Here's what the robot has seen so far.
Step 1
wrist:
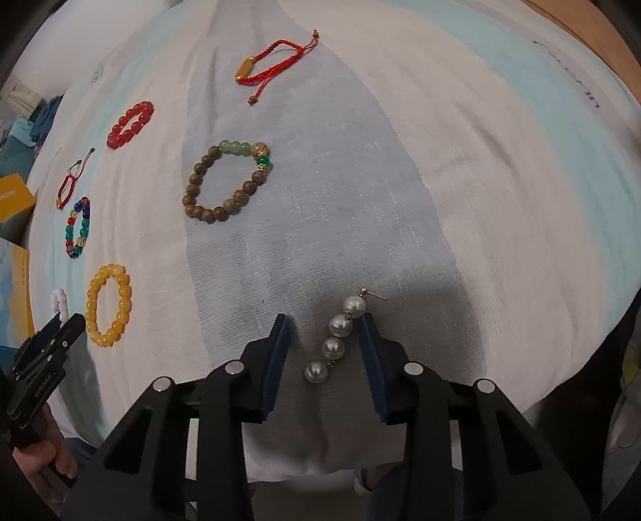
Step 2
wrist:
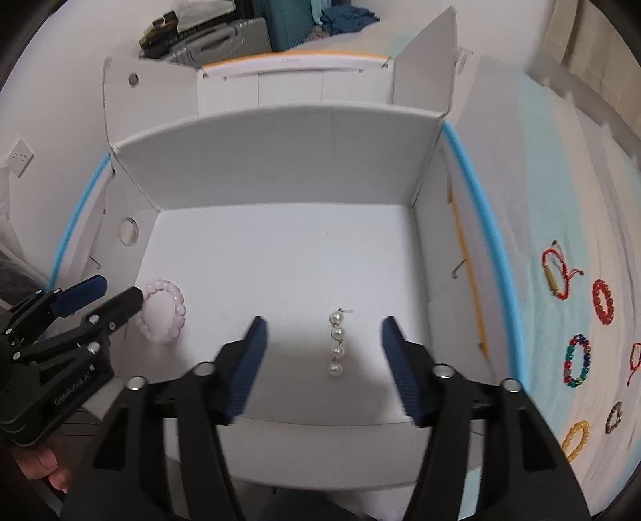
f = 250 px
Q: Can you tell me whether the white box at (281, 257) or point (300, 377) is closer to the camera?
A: Point (300, 377).
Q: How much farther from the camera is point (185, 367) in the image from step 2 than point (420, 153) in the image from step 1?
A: 0.062 m.
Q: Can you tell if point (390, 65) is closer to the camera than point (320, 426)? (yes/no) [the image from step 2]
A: No.
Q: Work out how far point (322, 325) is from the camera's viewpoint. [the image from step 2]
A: Roughly 0.211 m.
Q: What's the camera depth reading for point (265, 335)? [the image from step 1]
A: Roughly 0.120 m.
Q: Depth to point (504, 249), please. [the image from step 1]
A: Roughly 0.113 m.
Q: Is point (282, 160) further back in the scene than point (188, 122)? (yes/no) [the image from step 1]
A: No.
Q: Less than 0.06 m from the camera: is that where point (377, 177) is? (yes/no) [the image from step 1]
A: No.
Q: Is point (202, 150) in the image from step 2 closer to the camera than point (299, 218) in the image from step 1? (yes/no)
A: No.
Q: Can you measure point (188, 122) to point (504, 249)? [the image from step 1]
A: Roughly 0.254 m.
